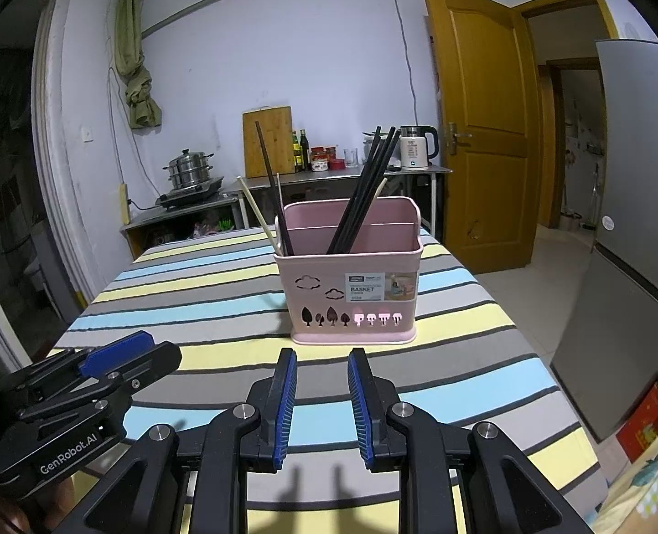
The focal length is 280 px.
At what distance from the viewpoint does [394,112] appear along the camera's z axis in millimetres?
1607

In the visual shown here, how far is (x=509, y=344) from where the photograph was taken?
0.268 m

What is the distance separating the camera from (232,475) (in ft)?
0.163

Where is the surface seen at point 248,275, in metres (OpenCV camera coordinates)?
(-0.143, 0.015, 0.487)

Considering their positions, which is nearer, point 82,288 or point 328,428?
point 328,428

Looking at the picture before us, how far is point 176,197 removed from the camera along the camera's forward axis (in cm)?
131.5

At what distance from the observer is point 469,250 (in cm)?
166.8

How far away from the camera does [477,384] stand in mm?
232

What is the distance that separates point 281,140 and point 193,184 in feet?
1.928

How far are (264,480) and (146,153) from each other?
6.783ft

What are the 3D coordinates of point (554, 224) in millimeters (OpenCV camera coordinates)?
(2583, -545, 2425)

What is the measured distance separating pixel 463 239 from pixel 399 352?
1.572 m

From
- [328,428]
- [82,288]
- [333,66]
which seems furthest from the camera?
[333,66]

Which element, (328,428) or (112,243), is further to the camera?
(112,243)

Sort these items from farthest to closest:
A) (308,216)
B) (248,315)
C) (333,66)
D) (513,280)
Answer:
(513,280)
(333,66)
(248,315)
(308,216)

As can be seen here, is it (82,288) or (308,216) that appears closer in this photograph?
(308,216)

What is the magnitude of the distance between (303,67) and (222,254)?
1495mm

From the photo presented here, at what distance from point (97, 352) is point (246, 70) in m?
1.880

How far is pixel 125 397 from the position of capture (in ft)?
0.321

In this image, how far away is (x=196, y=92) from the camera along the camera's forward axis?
1.436 meters

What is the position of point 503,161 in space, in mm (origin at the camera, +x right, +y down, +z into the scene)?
(1092, -677, 1428)

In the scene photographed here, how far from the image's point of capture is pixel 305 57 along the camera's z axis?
1.414 metres

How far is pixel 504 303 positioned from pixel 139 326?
5.670ft
